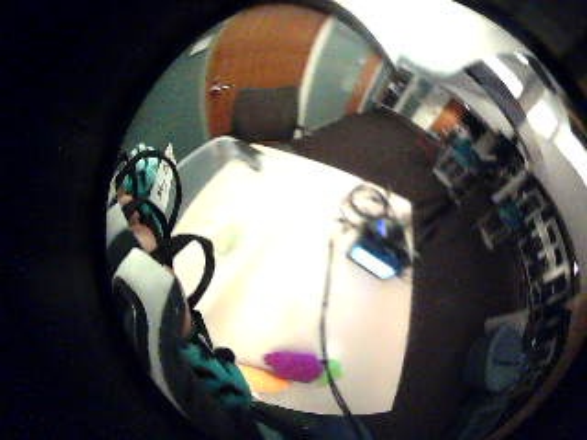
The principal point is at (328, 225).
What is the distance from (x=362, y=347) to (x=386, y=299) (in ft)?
0.462

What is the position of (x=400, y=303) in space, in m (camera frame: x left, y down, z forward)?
(-0.202, 0.220, 0.325)

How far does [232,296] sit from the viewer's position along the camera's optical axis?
277 millimetres

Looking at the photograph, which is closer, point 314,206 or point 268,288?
point 268,288

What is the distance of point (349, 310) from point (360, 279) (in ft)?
0.284

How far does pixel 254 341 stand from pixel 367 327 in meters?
0.280

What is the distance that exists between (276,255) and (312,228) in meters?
0.130

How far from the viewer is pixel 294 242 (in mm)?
374

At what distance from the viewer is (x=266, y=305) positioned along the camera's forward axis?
287 mm

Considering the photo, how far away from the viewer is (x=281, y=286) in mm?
315

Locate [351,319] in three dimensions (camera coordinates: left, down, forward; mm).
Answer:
(-57, 235, 297)

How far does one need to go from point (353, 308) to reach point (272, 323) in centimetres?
20.0

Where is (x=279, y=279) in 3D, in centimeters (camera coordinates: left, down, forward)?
(12.1, 13.7, 32.2)

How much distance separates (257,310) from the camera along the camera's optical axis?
10.85 inches

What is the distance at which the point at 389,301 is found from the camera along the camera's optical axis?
32.6 centimetres

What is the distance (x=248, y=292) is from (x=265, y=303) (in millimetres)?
51

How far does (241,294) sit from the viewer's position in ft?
0.938

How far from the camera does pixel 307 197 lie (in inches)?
17.89

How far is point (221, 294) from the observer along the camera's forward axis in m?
0.271
